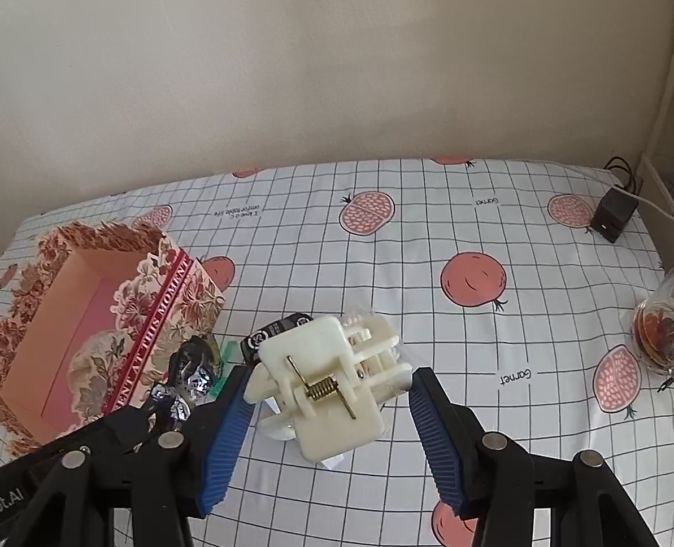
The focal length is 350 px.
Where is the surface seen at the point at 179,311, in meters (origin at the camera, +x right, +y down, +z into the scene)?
(-0.141, 0.034, 0.289)

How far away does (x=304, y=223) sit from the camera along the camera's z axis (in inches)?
16.17

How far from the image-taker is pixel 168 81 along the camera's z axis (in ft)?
1.422

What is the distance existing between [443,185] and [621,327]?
0.270 m

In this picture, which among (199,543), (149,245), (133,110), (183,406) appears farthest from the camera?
(133,110)

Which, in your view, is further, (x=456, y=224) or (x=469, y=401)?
(x=456, y=224)

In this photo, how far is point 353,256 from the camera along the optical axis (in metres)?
0.368

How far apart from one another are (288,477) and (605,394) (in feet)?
0.950

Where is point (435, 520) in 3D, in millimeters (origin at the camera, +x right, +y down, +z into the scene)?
(77, 188, 208)

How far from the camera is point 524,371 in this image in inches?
10.40

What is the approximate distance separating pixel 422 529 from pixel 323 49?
0.530 m

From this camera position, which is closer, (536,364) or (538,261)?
(536,364)

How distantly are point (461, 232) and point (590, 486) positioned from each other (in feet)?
1.106

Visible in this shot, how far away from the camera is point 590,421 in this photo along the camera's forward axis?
0.221 meters

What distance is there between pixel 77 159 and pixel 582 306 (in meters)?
0.898

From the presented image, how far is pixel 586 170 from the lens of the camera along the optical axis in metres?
0.390

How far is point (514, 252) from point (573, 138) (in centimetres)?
27.3

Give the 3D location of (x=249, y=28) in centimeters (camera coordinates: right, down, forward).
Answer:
(-11.4, -32.7, 36.7)

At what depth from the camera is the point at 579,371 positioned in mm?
250

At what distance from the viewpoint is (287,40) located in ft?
1.255

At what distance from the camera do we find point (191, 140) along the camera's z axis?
1.731 feet

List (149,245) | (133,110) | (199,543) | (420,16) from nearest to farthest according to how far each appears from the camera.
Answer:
(199,543), (149,245), (420,16), (133,110)

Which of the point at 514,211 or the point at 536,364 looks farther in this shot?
the point at 514,211
